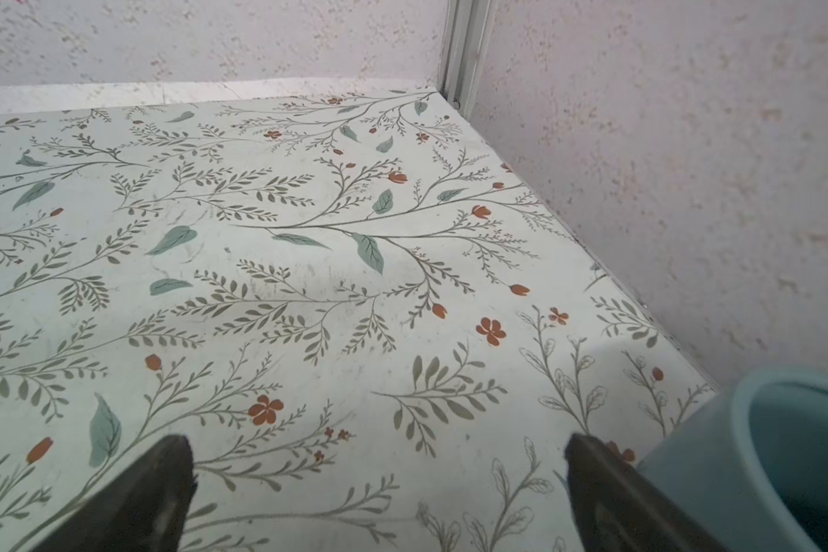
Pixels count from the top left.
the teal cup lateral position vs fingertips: Right by 15.9cm
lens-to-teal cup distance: 15.1cm
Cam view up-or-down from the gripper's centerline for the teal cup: Down
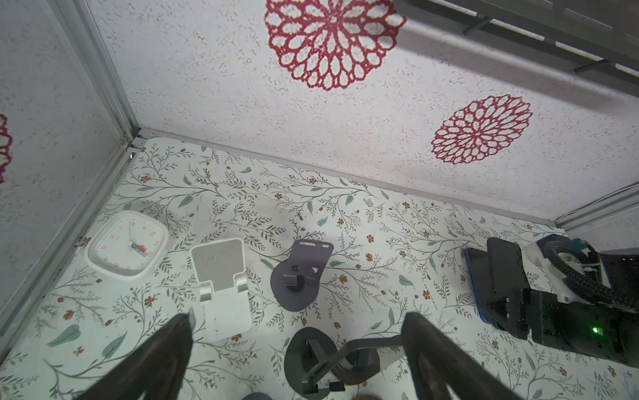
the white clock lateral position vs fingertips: Left by 26.2cm
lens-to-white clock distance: 32.8cm
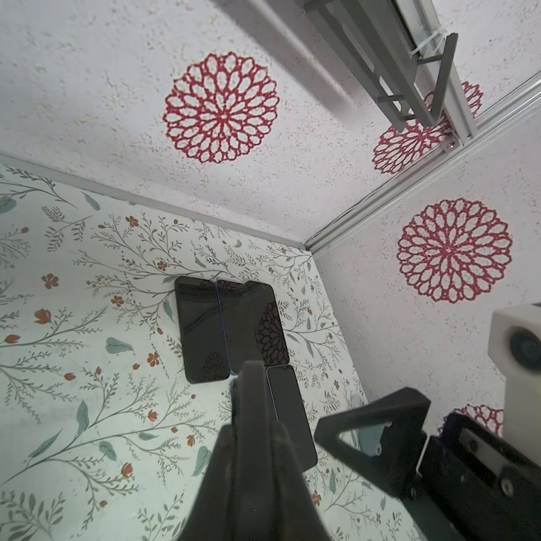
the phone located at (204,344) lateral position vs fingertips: Left by 7.7cm
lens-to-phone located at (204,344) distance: 41.9cm
